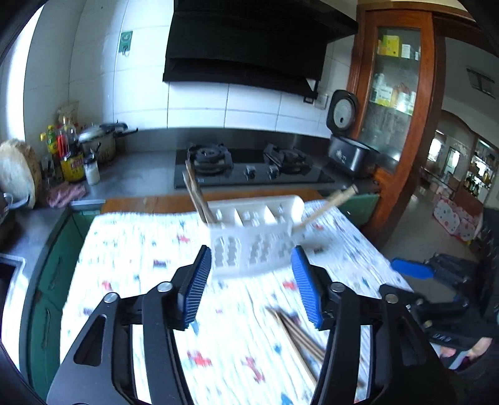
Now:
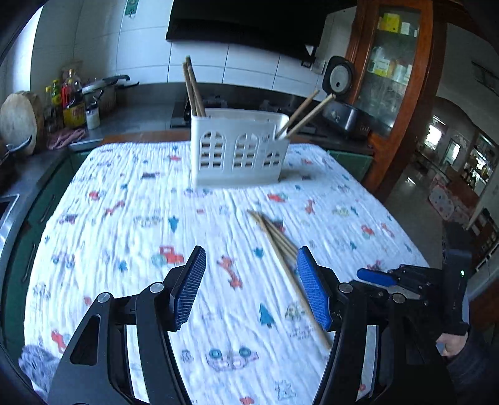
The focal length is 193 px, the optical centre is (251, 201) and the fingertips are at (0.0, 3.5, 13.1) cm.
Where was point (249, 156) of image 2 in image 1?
[264, 254]
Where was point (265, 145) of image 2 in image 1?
[280, 242]
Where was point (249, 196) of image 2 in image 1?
[265, 287]
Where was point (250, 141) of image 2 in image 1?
[264, 240]
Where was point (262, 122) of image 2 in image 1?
[276, 222]
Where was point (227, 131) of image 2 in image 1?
[240, 235]
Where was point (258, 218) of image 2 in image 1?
[275, 314]
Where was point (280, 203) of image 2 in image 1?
[295, 291]
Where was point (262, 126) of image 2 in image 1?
[277, 226]
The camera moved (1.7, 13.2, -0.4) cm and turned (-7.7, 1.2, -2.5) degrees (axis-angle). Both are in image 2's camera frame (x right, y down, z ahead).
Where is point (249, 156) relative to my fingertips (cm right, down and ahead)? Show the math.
In image 1: (264, 254)
Lens distortion: small
With the camera's turn undone = (264, 254) rotated by (7.7, -1.2, 2.5) degrees = (258, 227)
Disparity in y = 227 - 156 = 71 px
Pixels from centre = 227 - 201 = 26 px
Depth = (focal length · move down - pixels from centre · move ahead) / disparity = (193 · 13.2 - 26 · (-0.4)) / 71 = (2547.6 - (-10.4)) / 71 = 2558 / 71 = 36.0 cm
Right of the camera = (x - centre x) · depth / focal length = (249 - 251) · 36.0 / 193 = -0.4 cm
Down from the camera = (y - centre y) · depth / focal length = (156 - 201) · 36.0 / 193 = -8.4 cm
Offset = (right, down, depth) - fingertips = (-0.4, -8.4, 36.0) - (0.0, 3.5, 13.1) = (-0.4, -11.9, 22.9) cm
Is that point where the fingertips would close? no
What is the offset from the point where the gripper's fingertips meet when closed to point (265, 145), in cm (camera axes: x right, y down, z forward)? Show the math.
In image 1: (280, 242)
Lens distortion: small
With the camera's turn undone = (280, 242) rotated by (7.7, -1.2, 2.5) degrees = (274, 217)
Disparity in y = 217 - 145 = 72 px
Pixels from centre = 217 - 201 = 16 px
Depth = (focal length · move down - pixels from centre · move ahead) / disparity = (193 · 13.2 - 16 · (-0.4)) / 72 = (2547.6 - (-6.4)) / 72 = 2554 / 72 = 35.5 cm
Right of the camera ≈ 2.6 cm
Down from the camera ≈ -10.6 cm
Offset = (right, down, depth) - fingertips = (2.6, -10.6, 35.5) - (0.0, 3.5, 13.1) = (2.6, -14.1, 22.4) cm
Is that point where the fingertips would close? no
